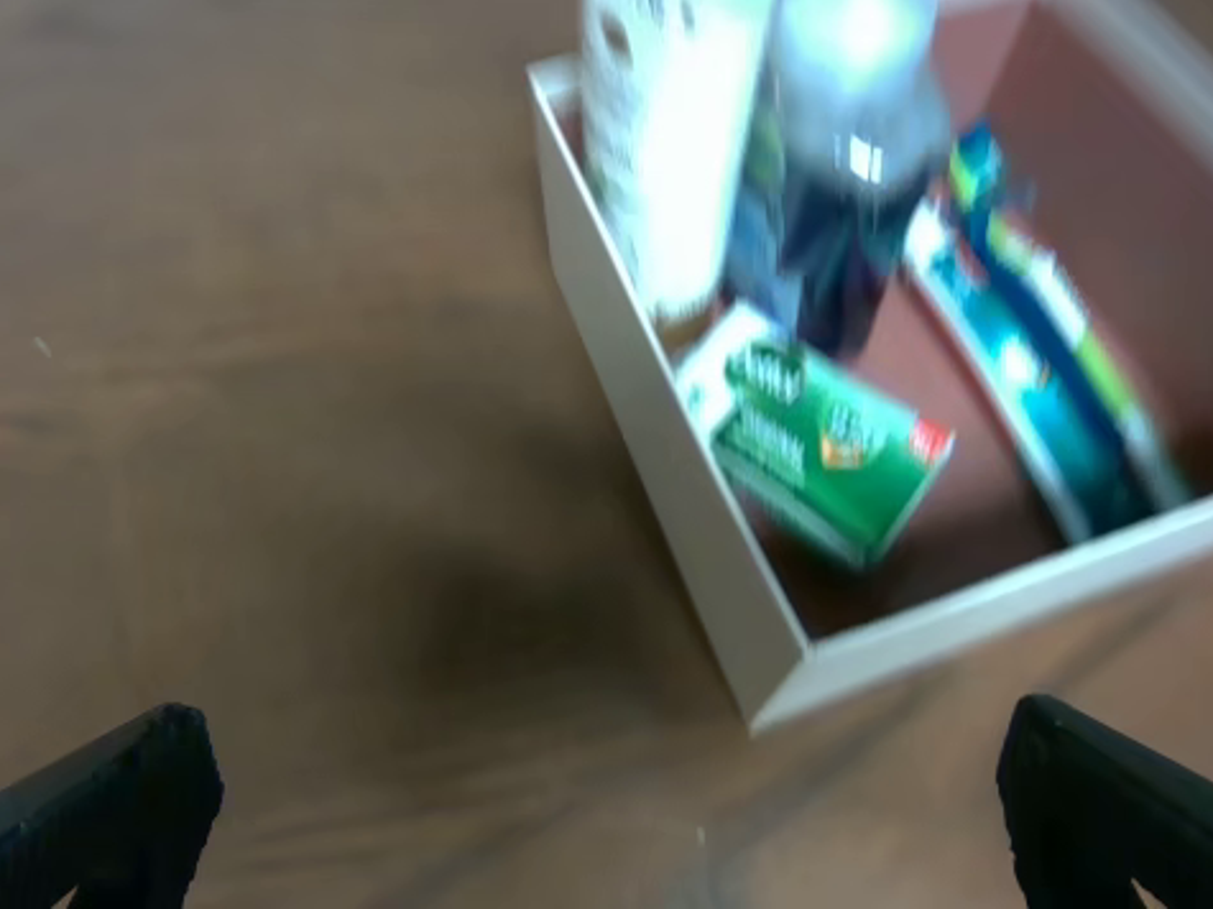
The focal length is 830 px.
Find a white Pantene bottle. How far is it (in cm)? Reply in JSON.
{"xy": [670, 39], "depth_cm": 19.4}
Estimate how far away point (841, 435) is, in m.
0.262
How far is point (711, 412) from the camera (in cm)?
26.8
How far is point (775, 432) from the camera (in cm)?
26.3
